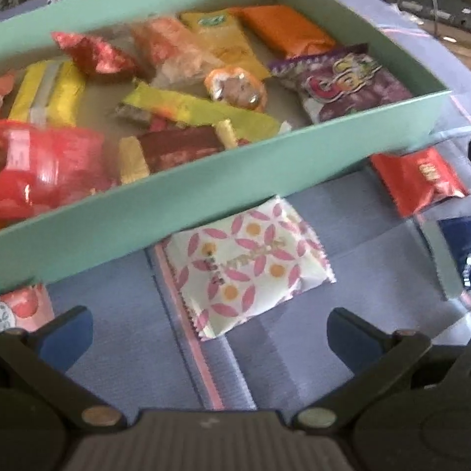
The actual distance between the red packet at (419,179) and the mint-green box at (54,245) is close to 22.3 centimetres.
The physical width of the pink strawberry packet at (238,266) comes out to 5.5 centimetres.
The mint-green box at (54,245) has a depth from the camera of 16.6 centimetres.
Relative to the camera, the pink strawberry packet at (238,266) sits at a depth of 18.9 centimetres.
The image puts the red packet at (419,179) at a depth of 21.3 centimetres.
The object referred to as the pink strawberry packet at (238,266) is roughly 8.4 centimetres long.
